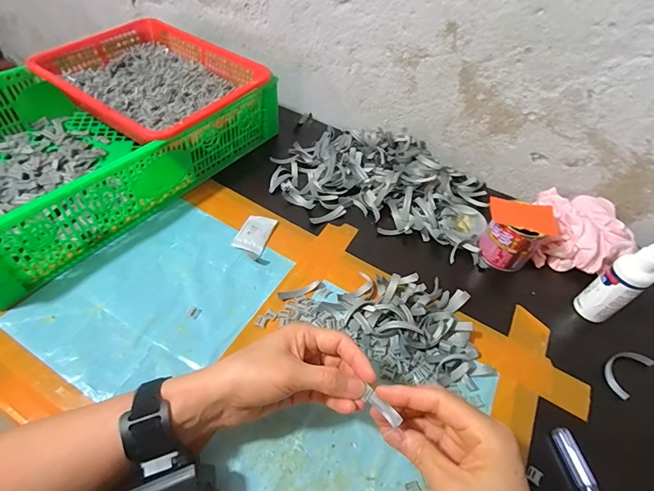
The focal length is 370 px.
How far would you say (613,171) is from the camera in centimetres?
51.5

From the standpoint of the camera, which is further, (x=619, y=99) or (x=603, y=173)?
(x=603, y=173)

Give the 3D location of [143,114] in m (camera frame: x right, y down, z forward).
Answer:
(-0.289, -0.206, 0.587)

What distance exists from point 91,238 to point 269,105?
1.113 ft

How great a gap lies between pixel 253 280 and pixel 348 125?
37.3cm

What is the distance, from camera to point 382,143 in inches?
23.48

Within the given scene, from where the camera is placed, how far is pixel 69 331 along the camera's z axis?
39.0 centimetres

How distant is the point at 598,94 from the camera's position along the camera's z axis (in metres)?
0.47

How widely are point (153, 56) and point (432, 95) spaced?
47.6 cm

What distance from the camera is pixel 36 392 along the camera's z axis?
1.141 ft

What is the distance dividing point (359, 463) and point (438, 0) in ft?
1.81

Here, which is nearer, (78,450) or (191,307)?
(78,450)

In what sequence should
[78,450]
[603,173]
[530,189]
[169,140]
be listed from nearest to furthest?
[78,450], [169,140], [603,173], [530,189]

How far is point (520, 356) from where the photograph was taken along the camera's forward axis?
41.5 centimetres

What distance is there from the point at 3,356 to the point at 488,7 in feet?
2.20

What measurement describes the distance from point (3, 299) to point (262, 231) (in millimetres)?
286

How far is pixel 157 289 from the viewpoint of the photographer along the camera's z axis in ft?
1.43

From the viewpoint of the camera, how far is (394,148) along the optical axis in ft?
1.94

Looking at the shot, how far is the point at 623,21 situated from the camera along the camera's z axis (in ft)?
1.36

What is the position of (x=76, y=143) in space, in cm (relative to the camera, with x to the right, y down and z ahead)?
(-37.9, -15.5, 56.4)

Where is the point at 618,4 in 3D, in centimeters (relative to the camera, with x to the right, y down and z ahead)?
(31.9, -26.4, 40.8)

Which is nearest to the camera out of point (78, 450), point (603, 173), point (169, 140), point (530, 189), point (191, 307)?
point (78, 450)
